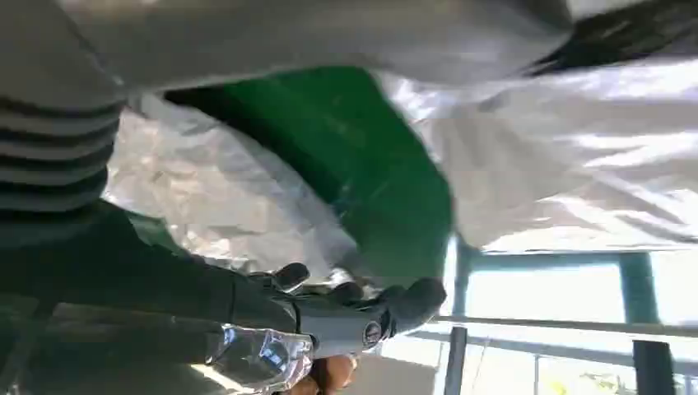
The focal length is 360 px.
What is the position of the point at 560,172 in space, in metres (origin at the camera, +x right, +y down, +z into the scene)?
(0.092, -0.012, 0.155)

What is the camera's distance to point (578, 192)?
0.511 feet

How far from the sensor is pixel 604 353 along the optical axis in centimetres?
236.9

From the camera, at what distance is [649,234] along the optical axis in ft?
0.57

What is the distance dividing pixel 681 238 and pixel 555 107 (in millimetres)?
102

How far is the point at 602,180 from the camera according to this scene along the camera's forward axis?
0.15 metres

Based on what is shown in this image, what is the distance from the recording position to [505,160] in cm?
17.0

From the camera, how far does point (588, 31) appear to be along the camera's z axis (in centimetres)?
11.4

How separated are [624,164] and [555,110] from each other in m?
0.03

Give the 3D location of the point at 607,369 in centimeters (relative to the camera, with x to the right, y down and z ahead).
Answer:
(167.3, 110.4, 228.8)

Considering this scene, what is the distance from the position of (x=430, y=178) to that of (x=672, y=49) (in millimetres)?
123

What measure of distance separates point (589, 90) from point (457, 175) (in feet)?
0.27

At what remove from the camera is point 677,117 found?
4.59 inches

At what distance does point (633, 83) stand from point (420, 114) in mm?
88

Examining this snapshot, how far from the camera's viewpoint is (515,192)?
0.18 meters

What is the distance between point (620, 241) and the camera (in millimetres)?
189

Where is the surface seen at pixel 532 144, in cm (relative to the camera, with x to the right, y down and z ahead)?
(8.1, -2.5, 15.6)

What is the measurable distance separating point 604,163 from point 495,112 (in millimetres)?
47
